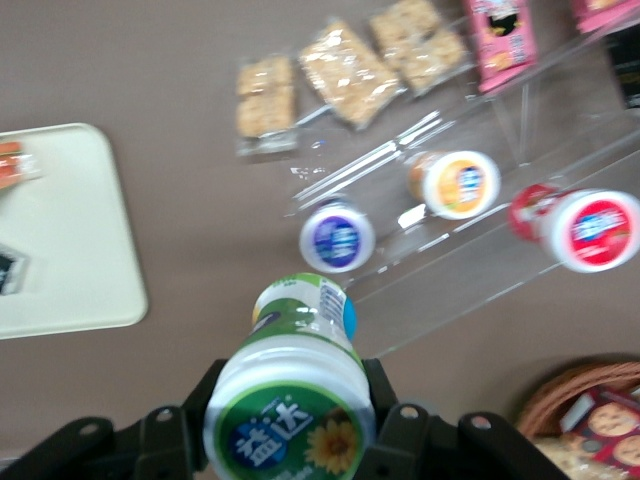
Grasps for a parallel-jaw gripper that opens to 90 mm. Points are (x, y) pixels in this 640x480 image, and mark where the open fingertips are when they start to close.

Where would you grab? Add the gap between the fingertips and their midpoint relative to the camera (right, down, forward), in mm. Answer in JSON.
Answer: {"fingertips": [[292, 234], [382, 231]], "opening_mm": 81, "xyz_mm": [12, -7, 348]}

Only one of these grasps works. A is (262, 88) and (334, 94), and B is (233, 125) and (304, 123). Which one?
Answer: B

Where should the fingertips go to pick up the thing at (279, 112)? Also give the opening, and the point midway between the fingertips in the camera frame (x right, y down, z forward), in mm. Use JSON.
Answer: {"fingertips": [[232, 106], [302, 104]], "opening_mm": 80, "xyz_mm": [-65, -154, 438]}

